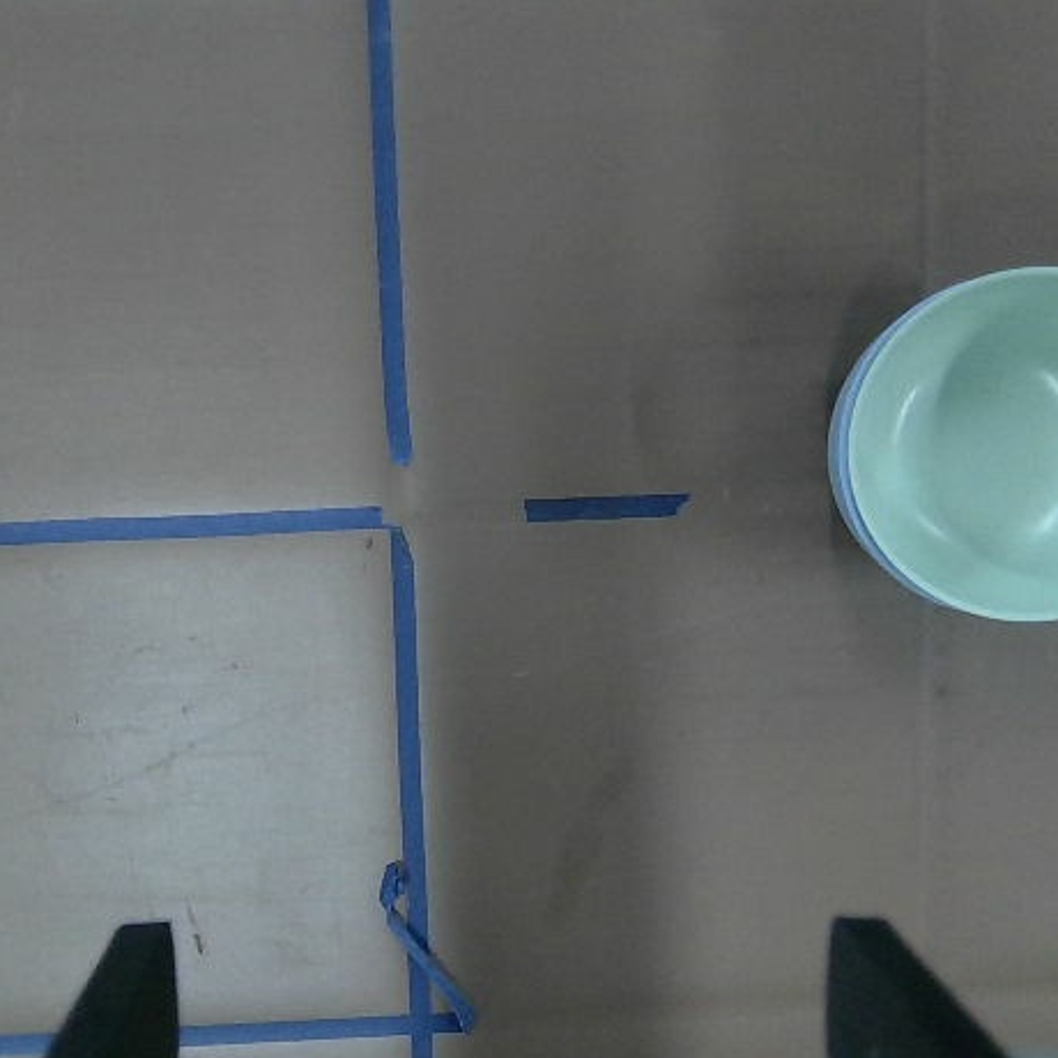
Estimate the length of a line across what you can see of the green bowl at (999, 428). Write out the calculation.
Real size ≈ 13.6 cm
Endpoints: (999, 274), (999, 617)
Apparent size = 617 − 274 = 343 px
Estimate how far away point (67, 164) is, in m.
0.46
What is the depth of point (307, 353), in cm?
47.0
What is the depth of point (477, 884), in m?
0.49
